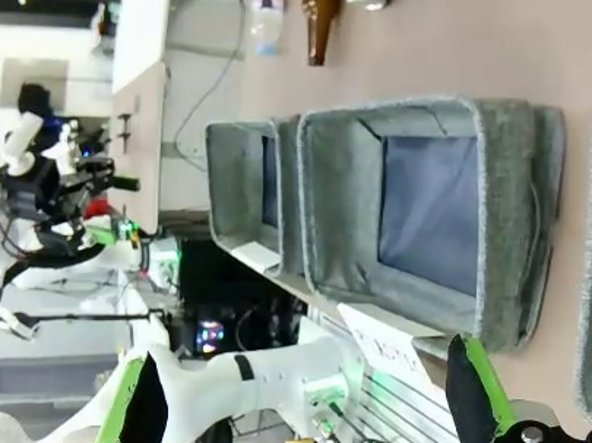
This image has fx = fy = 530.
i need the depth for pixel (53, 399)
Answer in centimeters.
487 cm
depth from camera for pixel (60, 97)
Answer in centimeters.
486 cm
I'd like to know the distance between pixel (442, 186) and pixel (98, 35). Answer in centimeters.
503 cm
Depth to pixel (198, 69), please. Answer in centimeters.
217 cm
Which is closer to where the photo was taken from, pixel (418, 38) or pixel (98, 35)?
Pixel (418, 38)
